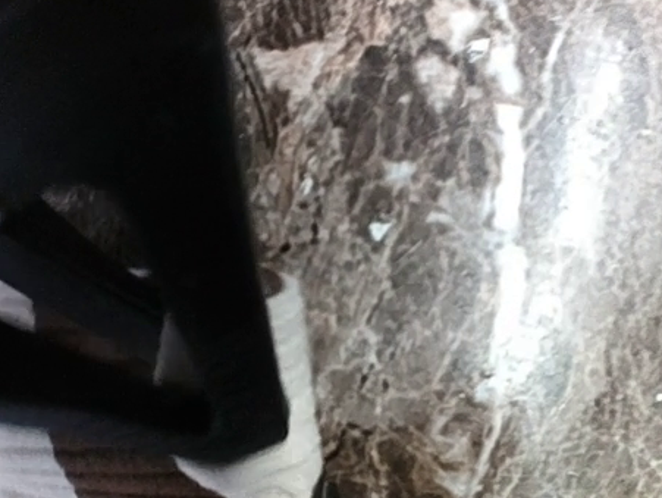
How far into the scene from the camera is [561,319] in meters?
0.092

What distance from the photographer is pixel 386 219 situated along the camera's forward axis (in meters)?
0.095

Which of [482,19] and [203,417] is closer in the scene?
[203,417]

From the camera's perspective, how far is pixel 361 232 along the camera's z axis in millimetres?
96

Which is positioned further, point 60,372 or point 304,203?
point 304,203

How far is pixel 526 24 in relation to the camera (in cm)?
9.0

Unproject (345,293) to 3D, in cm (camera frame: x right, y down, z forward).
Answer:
(0.3, 0.8, 9.7)

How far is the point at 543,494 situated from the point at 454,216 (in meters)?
0.063

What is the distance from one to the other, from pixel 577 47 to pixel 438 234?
0.159 feet

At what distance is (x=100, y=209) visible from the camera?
0.337ft

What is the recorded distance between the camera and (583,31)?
89mm

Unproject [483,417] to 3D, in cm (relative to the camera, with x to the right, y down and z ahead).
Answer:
(3.1, 3.4, 9.4)

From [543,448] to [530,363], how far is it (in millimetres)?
19

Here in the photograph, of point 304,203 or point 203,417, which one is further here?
point 304,203

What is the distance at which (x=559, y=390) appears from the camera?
0.303 ft

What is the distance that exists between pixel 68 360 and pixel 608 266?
9.7 centimetres

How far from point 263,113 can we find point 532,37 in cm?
5.7

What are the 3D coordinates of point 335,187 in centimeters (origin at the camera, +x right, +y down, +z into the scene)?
(0.1, -1.2, 9.6)

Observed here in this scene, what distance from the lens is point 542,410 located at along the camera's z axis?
9.3 centimetres

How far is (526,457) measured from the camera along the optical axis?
0.094 metres

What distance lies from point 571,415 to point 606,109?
62 millimetres
